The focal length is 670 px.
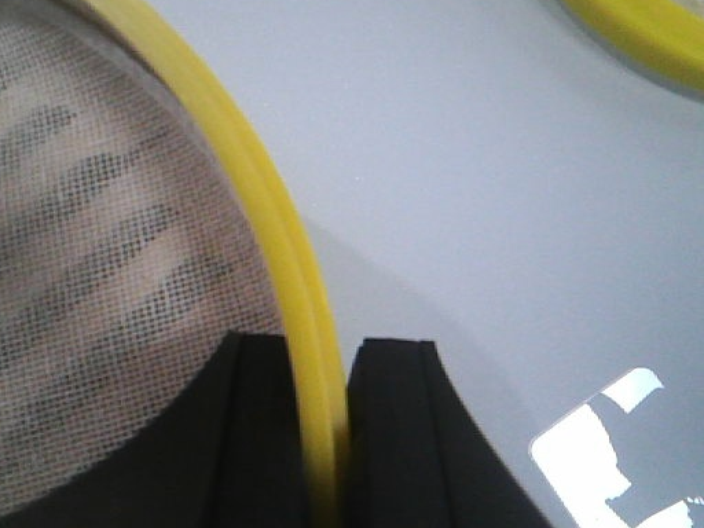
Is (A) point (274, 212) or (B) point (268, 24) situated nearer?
(A) point (274, 212)

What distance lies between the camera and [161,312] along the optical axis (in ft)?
0.458

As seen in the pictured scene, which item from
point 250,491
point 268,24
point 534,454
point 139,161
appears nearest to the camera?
point 250,491

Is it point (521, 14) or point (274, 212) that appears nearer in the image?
point (274, 212)

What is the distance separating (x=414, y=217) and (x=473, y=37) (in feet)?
0.241

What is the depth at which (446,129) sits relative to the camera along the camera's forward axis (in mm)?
246

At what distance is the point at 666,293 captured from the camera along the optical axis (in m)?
0.240

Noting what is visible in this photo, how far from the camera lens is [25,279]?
14.3cm

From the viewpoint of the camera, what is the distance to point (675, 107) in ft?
0.824

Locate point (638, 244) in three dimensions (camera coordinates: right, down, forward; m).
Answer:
(0.101, -0.007, 0.242)

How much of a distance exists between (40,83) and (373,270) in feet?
0.413

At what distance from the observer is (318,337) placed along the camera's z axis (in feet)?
0.324

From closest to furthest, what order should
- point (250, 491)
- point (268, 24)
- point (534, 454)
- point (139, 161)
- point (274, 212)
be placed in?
1. point (250, 491)
2. point (274, 212)
3. point (139, 161)
4. point (534, 454)
5. point (268, 24)

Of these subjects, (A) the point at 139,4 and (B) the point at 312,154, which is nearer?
(A) the point at 139,4

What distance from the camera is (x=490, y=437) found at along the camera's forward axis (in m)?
0.229

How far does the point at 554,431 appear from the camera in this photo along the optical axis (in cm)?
23.0

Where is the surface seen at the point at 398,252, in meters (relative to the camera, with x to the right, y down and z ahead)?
(0.016, -0.004, 0.237)

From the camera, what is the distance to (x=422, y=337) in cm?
23.3

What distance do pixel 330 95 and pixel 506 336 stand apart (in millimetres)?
106

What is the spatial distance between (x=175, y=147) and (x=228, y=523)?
88 mm

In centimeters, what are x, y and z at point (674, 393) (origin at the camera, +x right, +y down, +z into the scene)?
(10.8, 4.3, 23.4)

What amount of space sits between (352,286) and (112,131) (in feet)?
0.365

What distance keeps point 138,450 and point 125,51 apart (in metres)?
0.088
